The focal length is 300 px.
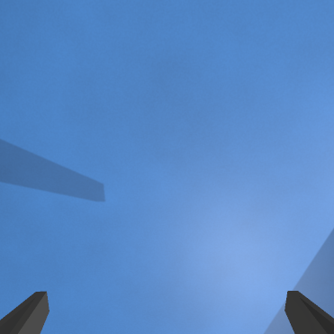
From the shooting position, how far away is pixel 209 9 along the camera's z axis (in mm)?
115

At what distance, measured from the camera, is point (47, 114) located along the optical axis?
0.125 m

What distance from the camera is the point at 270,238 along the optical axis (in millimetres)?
138

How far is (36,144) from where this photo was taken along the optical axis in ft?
0.421

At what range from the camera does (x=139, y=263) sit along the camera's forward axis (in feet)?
0.467

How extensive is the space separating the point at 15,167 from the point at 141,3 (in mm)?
85

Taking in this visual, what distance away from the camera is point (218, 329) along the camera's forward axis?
5.97 inches

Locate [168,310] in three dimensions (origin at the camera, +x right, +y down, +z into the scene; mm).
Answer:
(1, 72, 149)

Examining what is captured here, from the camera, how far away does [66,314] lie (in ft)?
0.493

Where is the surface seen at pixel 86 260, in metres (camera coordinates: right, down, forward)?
(-0.039, 0.045, 0.142)

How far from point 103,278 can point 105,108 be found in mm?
81

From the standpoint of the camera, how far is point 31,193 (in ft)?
0.440
